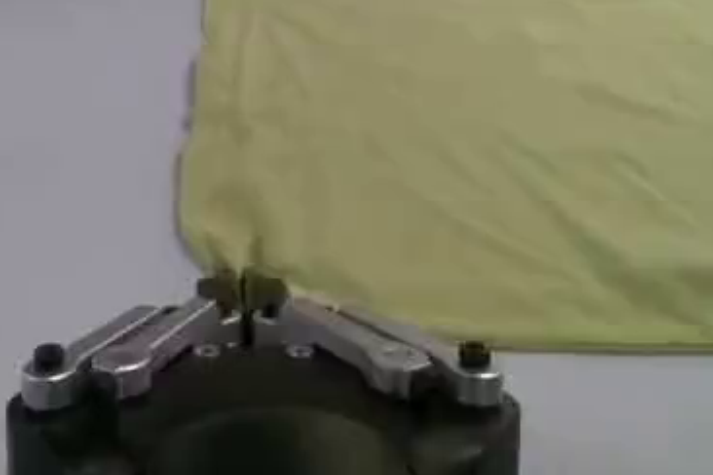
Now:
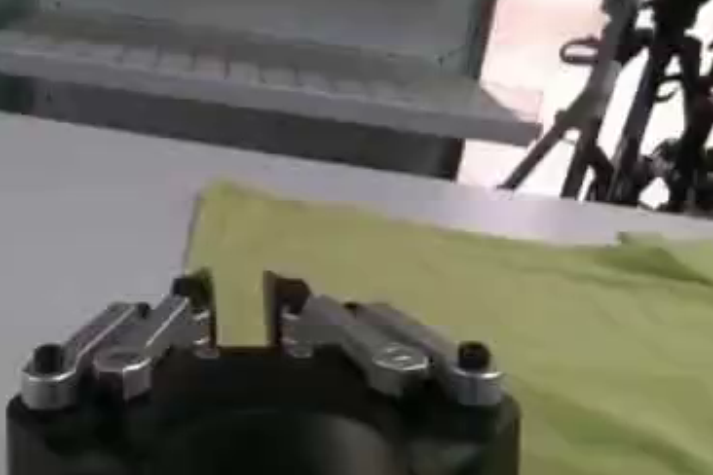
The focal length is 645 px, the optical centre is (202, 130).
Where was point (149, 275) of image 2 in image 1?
[185, 2]
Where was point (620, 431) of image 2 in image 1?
[510, 25]
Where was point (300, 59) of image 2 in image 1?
out of view
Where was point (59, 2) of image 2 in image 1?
out of view
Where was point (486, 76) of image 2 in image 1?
out of view
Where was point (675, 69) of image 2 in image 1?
out of view
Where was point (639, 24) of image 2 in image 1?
out of view
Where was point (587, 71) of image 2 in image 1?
out of view
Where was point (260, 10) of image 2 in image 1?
out of view
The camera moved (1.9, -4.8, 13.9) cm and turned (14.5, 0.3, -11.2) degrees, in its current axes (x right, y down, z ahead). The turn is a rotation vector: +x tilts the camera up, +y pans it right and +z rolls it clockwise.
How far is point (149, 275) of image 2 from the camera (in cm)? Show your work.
In image 1: (185, 2)
Lens distortion: small
Corrected for the turn = (185, 2) rotated by (-14.5, -0.3, 11.2) degrees = (191, 165)
Shift in y = 165 − 275 = -110 px
Pixels from centre = 165 − 130 = 35 px
Depth = (focal length × move down − pixels from centre × move ahead) / shift = (645 × (-4.8) − 35 × 13.9) / (-110) = (-3096 − 486.5) / (-110) = -3582.5 / (-110) = 32.6 cm
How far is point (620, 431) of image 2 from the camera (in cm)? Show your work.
In image 1: (510, 25)
Lens distortion: small
Corrected for the turn = (510, 25) rotated by (-14.5, -0.3, 11.2) degrees = (505, 250)
Shift in y = 250 − 431 = -181 px
Pixels from centre = 250 − 130 = 120 px
Depth = (focal length × move down − pixels from centre × move ahead) / shift = (645 × (-4.8) − 120 × 13.9) / (-181) = (-3096 − 1668) / (-181) = -4764 / (-181) = 26.3 cm
